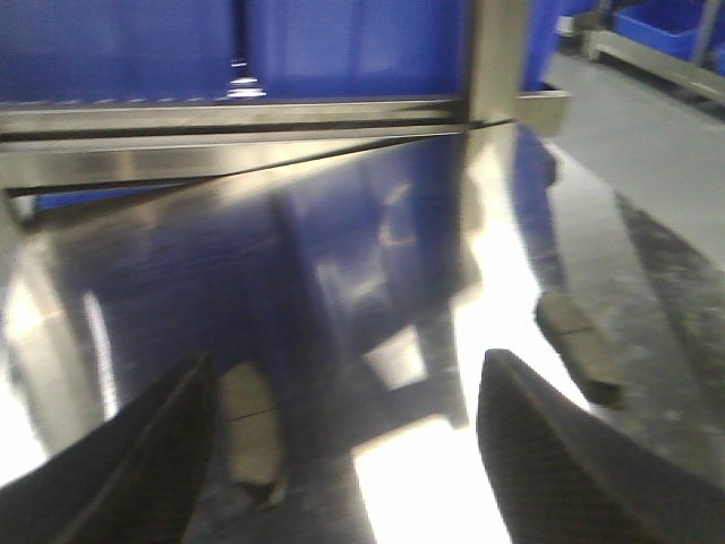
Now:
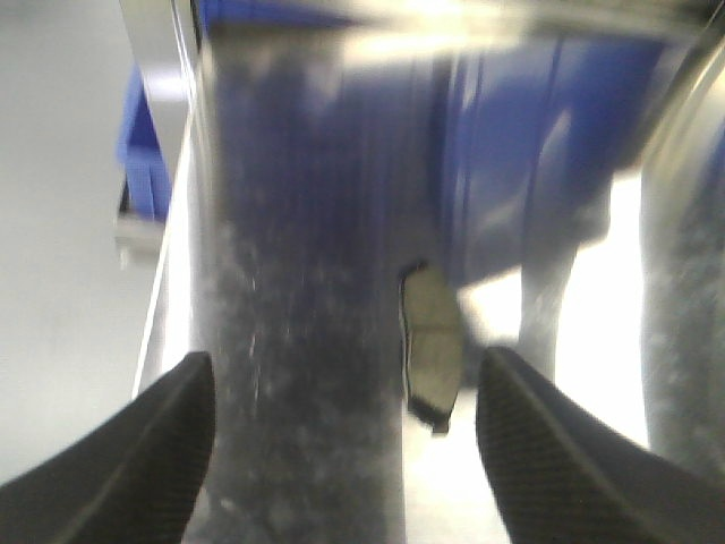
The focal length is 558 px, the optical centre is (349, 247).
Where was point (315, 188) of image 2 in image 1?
[133, 327]
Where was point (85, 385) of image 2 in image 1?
out of view
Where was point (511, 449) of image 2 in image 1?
on the gripper
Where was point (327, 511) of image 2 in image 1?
out of view
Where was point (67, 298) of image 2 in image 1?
out of view
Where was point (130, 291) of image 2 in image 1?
hidden
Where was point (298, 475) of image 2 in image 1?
out of view
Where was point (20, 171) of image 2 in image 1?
out of view
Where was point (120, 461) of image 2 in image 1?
on the gripper
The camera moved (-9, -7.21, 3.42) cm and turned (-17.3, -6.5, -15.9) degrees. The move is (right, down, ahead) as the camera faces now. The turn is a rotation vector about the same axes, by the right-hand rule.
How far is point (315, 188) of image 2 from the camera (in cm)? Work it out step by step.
Match in image 1: (133, 327)
Lens distortion: small
Corrected for the turn = (133, 327) rotated by (17.3, 6.5, 15.9) degrees = (210, 107)
Disparity in x = 210 - 315 = -105 px
Pixels from centre = 210 - 349 = -139 px
Depth = (focal length × move right - pixels from centre × move ahead) / disparity = (558 × (-9) - (-139) × 3.42) / (-105) = (-5022 - (-475.38)) / (-105) = -4546.62 / (-105) = 43.3 cm
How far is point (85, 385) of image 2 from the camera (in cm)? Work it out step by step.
Match in image 1: out of view, so can't triangulate
Depth ≈ 114.2 cm
